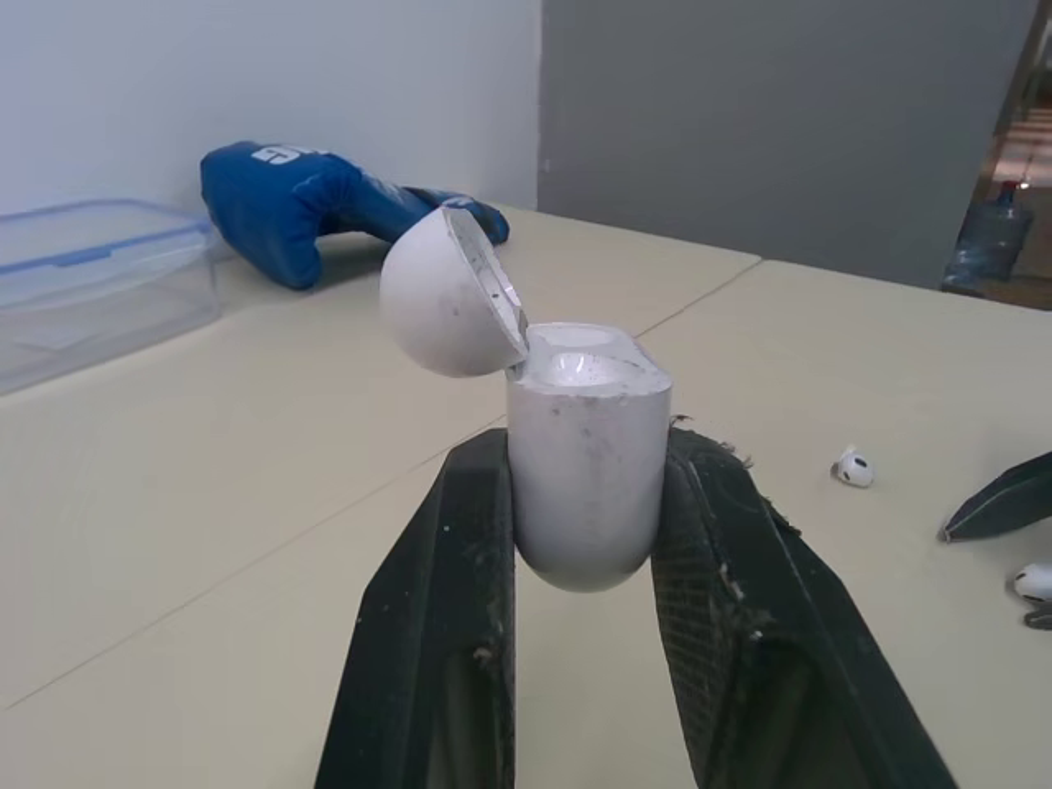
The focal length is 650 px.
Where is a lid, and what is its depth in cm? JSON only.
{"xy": [451, 308], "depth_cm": 7.2}
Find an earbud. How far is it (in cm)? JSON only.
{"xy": [852, 469], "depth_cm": 30.3}
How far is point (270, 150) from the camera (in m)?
0.517
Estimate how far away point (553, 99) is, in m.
0.868
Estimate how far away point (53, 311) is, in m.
0.387
